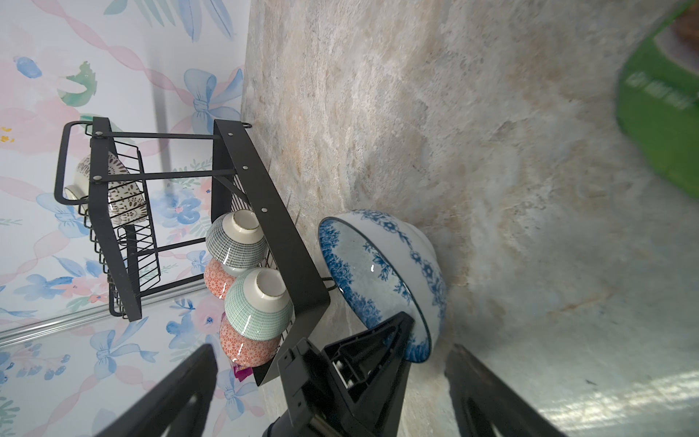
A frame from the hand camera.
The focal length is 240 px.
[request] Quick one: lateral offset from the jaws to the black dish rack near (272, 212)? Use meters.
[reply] Left: 0.095 meters.
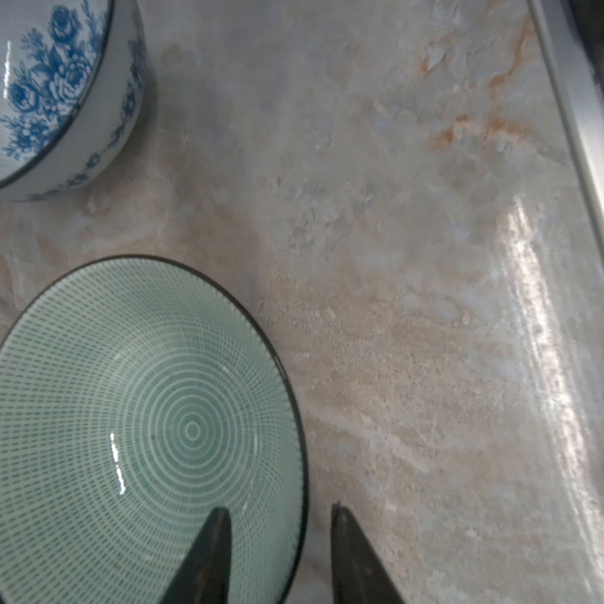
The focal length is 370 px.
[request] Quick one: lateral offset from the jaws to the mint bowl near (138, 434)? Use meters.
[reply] Left: 0.060 meters.
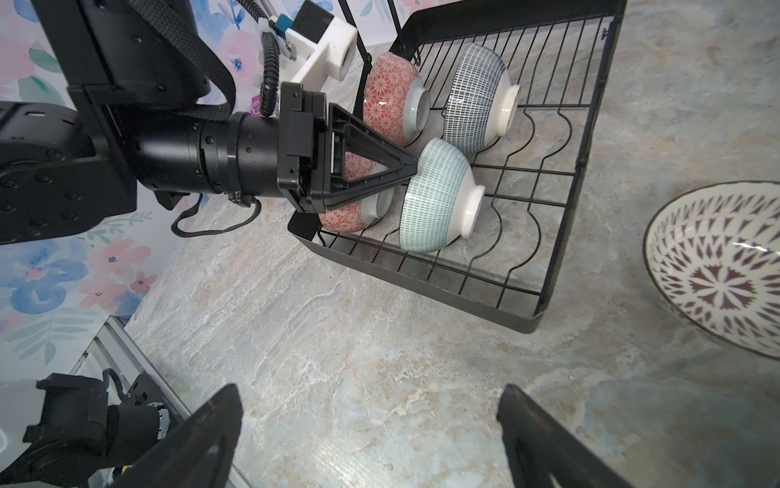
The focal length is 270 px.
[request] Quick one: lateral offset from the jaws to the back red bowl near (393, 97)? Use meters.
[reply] Right: 0.021 meters.
